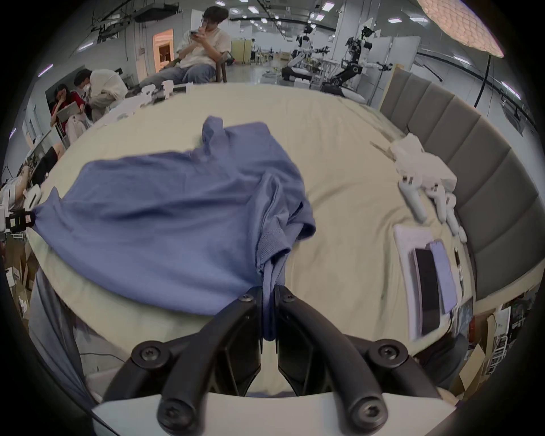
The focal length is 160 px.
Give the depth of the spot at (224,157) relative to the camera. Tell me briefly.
I'd say 0.254 m.
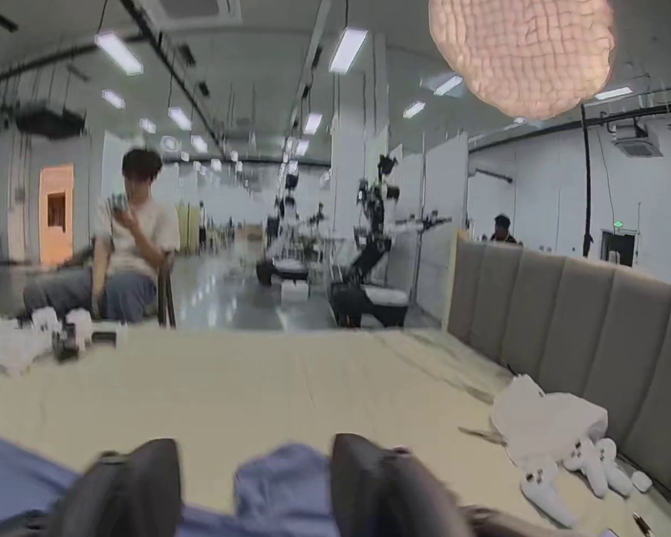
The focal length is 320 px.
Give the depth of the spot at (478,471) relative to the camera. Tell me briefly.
I'd say 0.432 m.
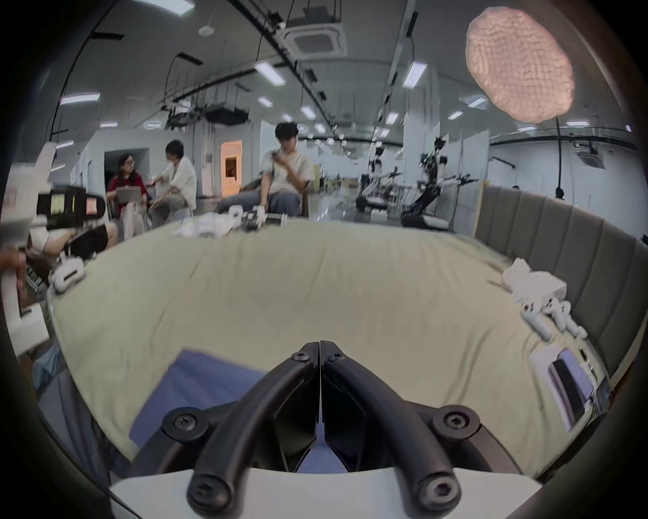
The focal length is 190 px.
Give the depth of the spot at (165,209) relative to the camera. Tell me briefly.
I'd say 1.620 m.
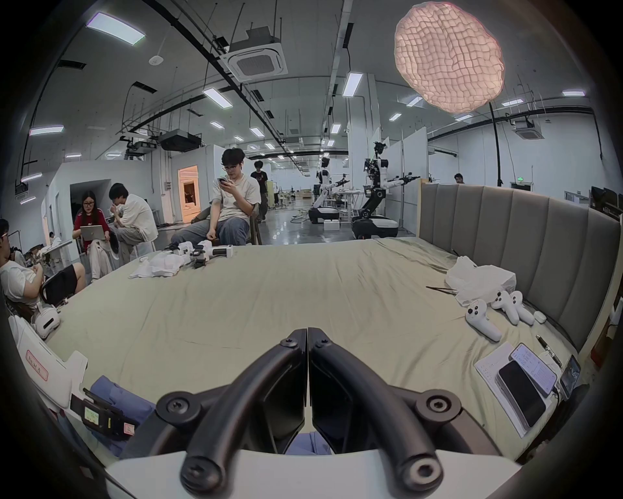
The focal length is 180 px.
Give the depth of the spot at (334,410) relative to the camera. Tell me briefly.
I'd say 0.065 m.
